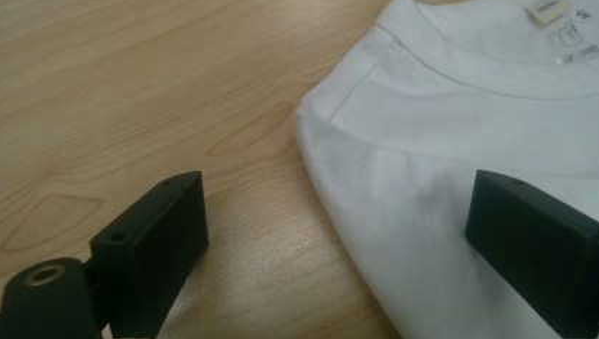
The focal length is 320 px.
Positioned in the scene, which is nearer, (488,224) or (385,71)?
(488,224)

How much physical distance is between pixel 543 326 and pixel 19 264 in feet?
0.497

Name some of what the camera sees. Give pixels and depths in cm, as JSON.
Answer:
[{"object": "small tan label", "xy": [543, 13], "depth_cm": 14.2}]

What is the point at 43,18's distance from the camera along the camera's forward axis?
140 millimetres

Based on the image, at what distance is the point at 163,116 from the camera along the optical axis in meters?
0.119

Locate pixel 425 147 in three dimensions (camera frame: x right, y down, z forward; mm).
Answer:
(46, -8, 114)

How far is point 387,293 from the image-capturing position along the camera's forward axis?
9.2 centimetres

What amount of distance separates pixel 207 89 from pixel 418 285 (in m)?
0.103

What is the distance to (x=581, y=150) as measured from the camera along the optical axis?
4.47 inches

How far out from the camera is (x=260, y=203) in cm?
10.5

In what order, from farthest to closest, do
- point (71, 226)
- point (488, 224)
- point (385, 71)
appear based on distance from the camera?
point (385, 71)
point (71, 226)
point (488, 224)

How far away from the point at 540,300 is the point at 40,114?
0.167m

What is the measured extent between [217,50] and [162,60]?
2.3 cm

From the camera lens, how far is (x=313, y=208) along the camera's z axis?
105 mm

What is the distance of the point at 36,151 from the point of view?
0.371ft

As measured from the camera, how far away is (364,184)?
0.342ft

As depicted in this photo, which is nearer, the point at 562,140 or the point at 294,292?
the point at 294,292

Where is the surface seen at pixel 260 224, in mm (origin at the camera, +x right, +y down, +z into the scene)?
(-12, 18, 102)
